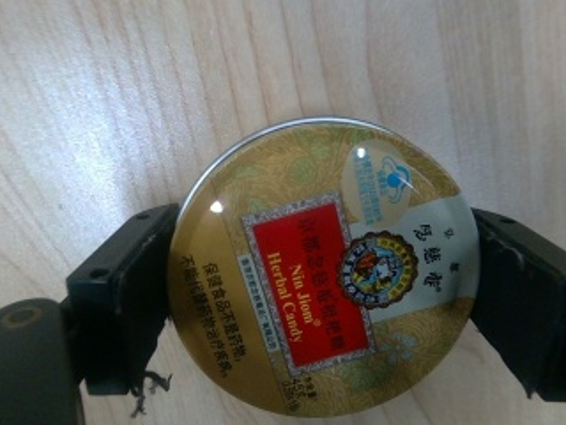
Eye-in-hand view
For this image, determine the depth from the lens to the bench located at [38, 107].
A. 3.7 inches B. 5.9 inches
A
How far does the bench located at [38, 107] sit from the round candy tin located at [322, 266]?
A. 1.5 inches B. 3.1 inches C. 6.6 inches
B
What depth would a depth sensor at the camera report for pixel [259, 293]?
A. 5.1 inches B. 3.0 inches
B
